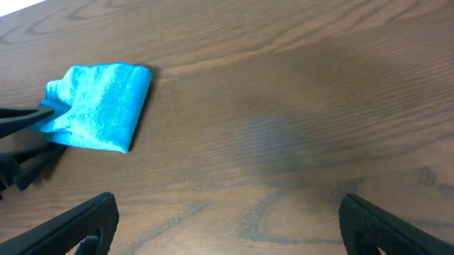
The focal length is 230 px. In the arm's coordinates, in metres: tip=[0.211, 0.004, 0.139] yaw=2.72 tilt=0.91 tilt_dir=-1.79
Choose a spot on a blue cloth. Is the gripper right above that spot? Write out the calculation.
Blue cloth: pixel (95, 99)
Spot straight below the gripper: (264, 227)
Offset right in the picture ≈ -0.200 m
Offset up in the picture ≈ 0.149 m
Picture right, in the arm's axes = (cos(yaw), sin(yaw)) = (cos(2.72), sin(2.72)) = (-0.912, 0.409)
Picture up, in the arm's axes = (-sin(yaw), cos(yaw)) = (-0.409, -0.912)
Move = offset right · picture right + offset up · picture up = -0.200 · (-0.912, 0.409) + 0.149 · (-0.409, -0.912) = (0.121, -0.218) m
Goal = tip + move = (0.211, 0.004) + (0.121, -0.218) = (0.332, -0.214) m
Length of the move = √(0.121² + (-0.218)²) = 0.249 m
Lined up (within 0.02 m)? 0.249 ≥ 0.02, so no
